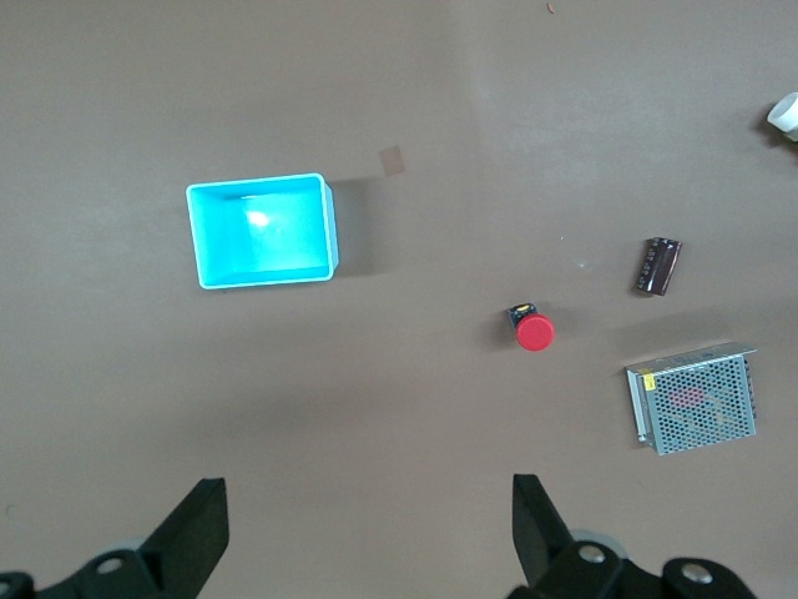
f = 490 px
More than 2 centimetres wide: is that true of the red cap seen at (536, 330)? Yep
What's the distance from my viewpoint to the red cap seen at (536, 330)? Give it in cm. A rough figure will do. 49
